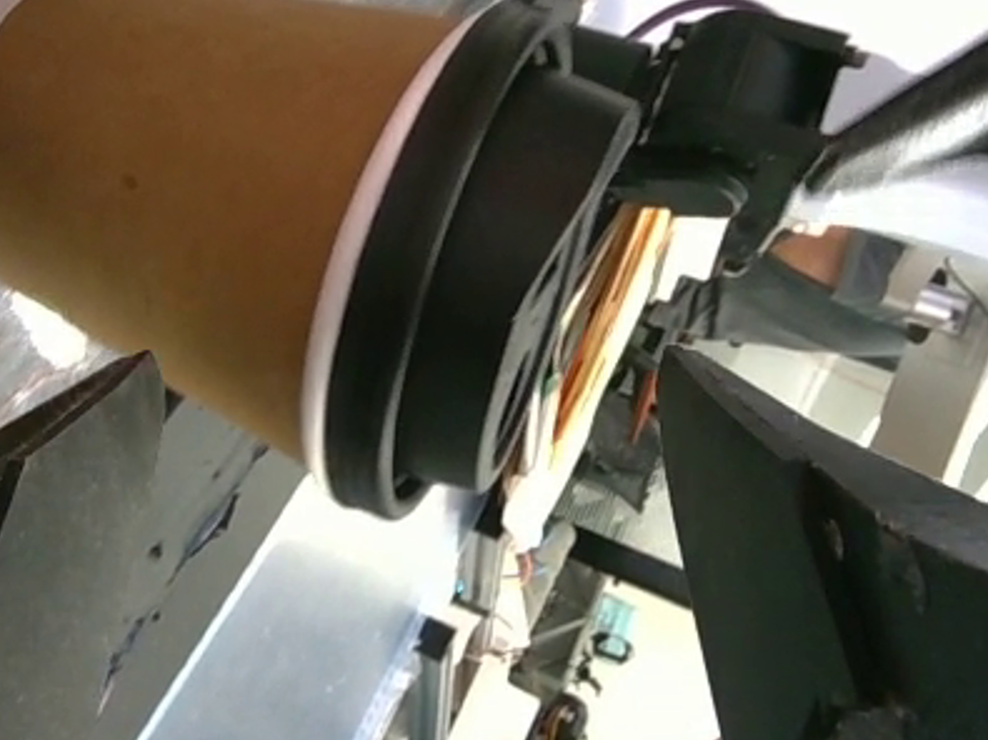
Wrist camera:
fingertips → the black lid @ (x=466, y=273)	25 millimetres
